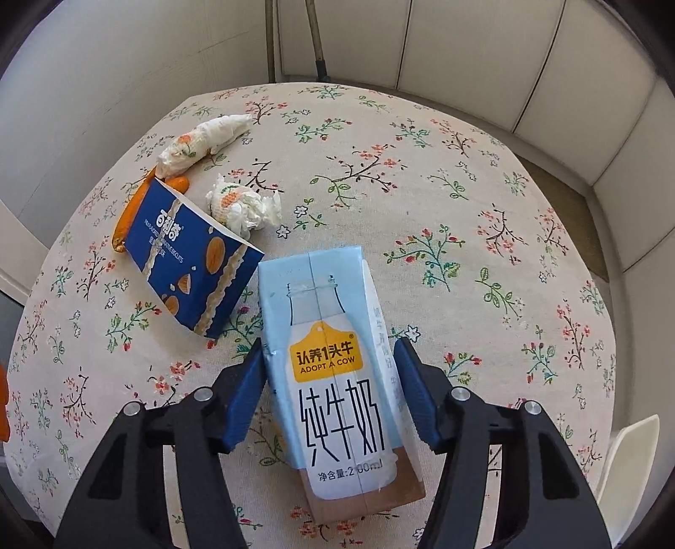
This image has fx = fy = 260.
deeper of the blue biscuit box near x=190, y=258 and the light blue milk carton near x=333, y=368: blue biscuit box
depth to pixel x=155, y=283 (millimetres): 129
camera range to pixel x=435, y=471 (millimetres): 104
farther one between pixel x=552, y=272 and pixel x=542, y=338: pixel x=552, y=272
pixel x=117, y=232 camera range (millimetres): 145
distance camera to pixel x=356, y=235 (millimetres): 162
